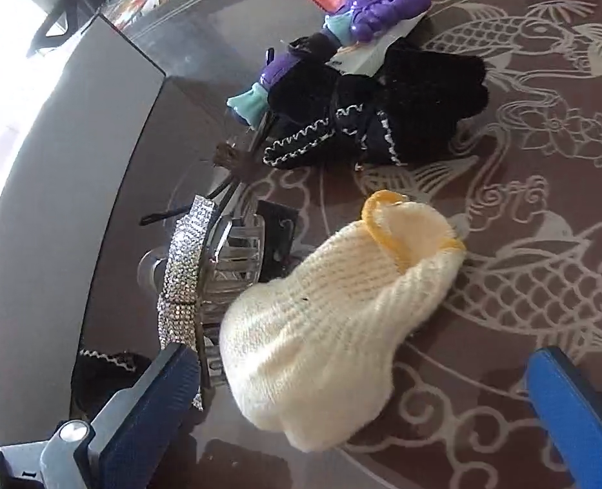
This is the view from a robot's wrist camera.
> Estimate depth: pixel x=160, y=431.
From the viewpoint of this photo, pixel x=160, y=431 is 3.6 in away.
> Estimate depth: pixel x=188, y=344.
From the viewpoint of this photo, pixel x=188, y=344 is 6.0 in away.
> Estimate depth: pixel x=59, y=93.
From the viewpoint of this photo, pixel x=59, y=93 is 10.2 in away.
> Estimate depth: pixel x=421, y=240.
From the viewpoint of this photo, pixel x=421, y=240 is 5.3 in away.
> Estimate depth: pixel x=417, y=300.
From the viewpoint of this photo, pixel x=417, y=300 is 5.0 in away.
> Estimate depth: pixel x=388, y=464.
From the viewpoint of this photo, pixel x=388, y=464 is 5.3 in away.
